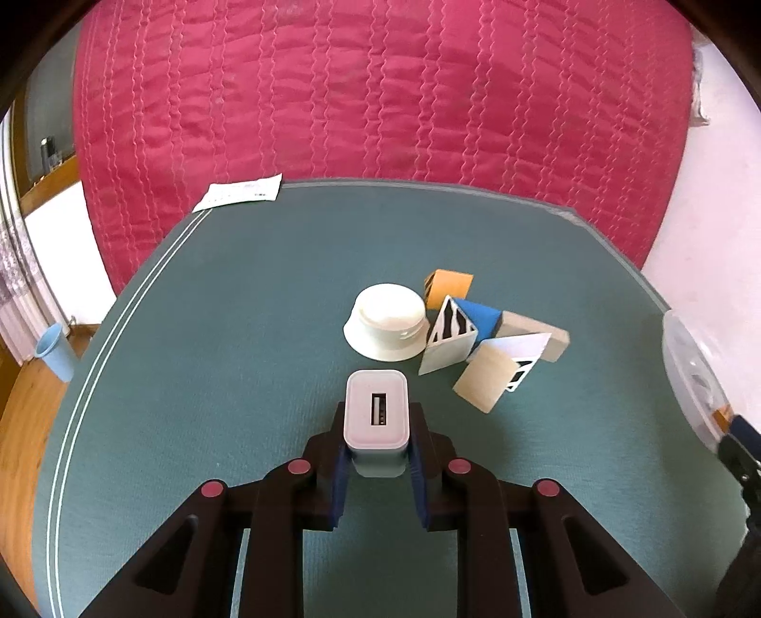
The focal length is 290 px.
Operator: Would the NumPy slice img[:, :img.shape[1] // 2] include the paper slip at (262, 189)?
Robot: yes
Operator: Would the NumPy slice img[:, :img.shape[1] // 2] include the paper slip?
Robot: yes
